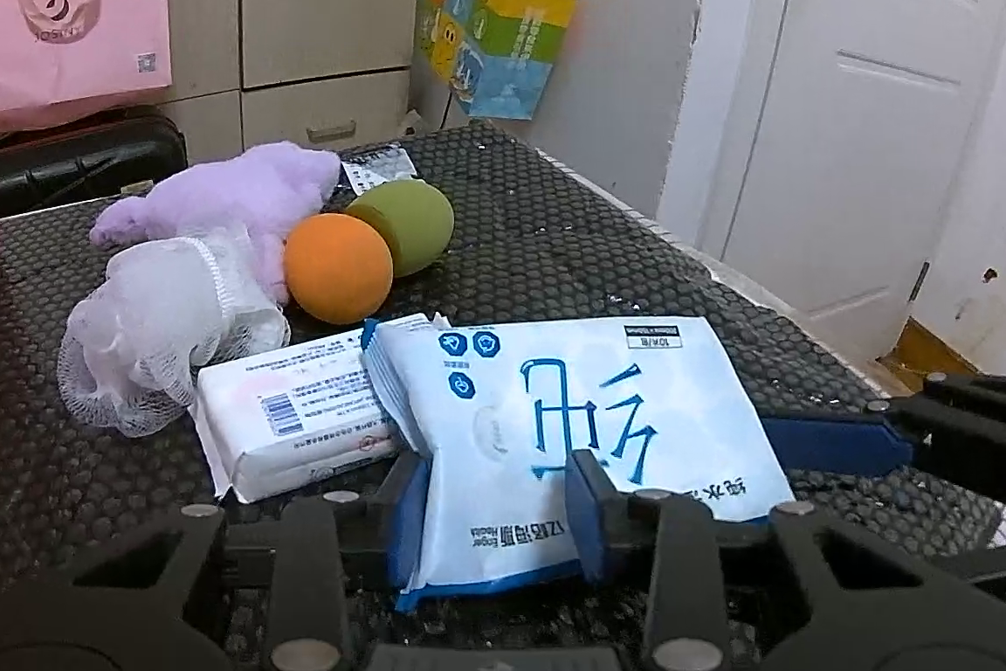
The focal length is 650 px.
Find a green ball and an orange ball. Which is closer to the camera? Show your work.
Green ball: at (408, 211), depth ≈ 25.9 cm
Orange ball: at (335, 255), depth ≈ 23.2 cm
Comparison: 23.2 < 25.9
Closer: orange ball
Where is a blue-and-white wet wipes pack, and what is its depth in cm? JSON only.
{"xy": [495, 404], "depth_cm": 16.9}
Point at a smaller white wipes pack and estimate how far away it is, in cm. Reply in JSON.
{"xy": [282, 421], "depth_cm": 17.2}
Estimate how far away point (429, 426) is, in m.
0.160
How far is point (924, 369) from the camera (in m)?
1.393
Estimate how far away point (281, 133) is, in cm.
111.0
